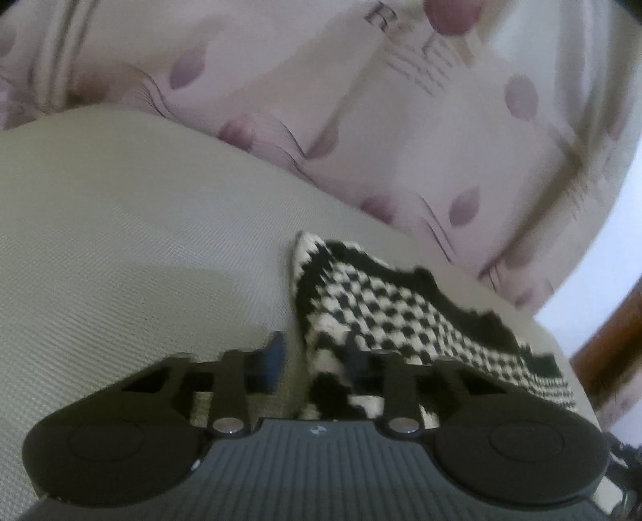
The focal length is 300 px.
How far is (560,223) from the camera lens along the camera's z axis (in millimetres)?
432

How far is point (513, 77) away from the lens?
0.329m

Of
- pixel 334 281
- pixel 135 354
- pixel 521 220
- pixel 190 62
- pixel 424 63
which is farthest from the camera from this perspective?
pixel 521 220

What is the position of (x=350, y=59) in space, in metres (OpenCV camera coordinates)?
(0.049, -0.292, 0.343)

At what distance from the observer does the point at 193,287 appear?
19.2 centimetres

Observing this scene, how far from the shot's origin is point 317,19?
0.320 m

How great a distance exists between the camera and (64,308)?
12.3 cm

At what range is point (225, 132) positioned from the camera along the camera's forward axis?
0.426 metres

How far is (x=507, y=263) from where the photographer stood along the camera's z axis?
521 millimetres

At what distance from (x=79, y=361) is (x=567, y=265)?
83.4cm

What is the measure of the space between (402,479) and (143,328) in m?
0.156

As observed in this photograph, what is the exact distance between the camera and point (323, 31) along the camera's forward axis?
0.330 metres

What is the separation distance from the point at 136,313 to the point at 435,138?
0.445 m

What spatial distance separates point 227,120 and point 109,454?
0.472 m

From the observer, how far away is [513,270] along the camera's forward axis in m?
0.521

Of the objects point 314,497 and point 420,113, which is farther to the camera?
point 420,113

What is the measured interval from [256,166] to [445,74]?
0.306 m

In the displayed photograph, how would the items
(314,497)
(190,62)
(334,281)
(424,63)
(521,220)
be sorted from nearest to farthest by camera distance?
(314,497)
(334,281)
(424,63)
(190,62)
(521,220)

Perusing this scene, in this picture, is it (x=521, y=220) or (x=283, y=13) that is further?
(x=521, y=220)

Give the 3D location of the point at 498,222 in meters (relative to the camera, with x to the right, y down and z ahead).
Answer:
(0.352, -0.084, 0.492)

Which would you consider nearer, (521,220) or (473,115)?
(473,115)

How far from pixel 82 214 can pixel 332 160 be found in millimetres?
348

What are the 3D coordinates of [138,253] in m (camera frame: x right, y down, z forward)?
(-0.127, -0.009, 0.185)
